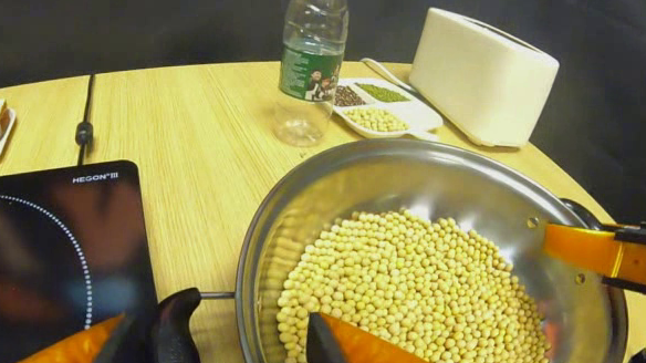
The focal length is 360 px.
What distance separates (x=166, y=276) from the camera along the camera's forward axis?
0.717 feet

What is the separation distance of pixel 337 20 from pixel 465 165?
0.184 metres

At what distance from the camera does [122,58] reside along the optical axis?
1.657 feet

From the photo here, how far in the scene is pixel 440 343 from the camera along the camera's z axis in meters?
0.209

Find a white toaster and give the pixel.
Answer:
(481, 80)

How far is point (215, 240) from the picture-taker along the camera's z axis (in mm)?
257

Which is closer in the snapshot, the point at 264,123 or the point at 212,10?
the point at 264,123

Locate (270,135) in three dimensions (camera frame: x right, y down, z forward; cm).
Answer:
(-5.9, -6.0, 40.0)

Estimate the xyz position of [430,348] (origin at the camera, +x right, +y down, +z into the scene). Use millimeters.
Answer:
(81, 122, 206)

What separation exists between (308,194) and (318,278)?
6.4cm

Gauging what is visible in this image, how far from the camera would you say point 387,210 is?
0.965 ft

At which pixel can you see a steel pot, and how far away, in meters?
(449, 190), 0.297 meters

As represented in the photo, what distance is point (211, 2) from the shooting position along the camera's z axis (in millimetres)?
505

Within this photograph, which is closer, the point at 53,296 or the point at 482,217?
the point at 53,296

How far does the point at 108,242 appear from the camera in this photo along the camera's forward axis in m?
0.177

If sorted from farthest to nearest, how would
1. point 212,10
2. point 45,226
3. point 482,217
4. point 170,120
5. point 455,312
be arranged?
point 212,10 → point 170,120 → point 482,217 → point 455,312 → point 45,226

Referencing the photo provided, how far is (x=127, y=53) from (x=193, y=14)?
139mm

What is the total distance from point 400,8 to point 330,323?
0.724 meters

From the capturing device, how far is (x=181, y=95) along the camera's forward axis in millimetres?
447

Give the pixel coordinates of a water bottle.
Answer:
(314, 45)
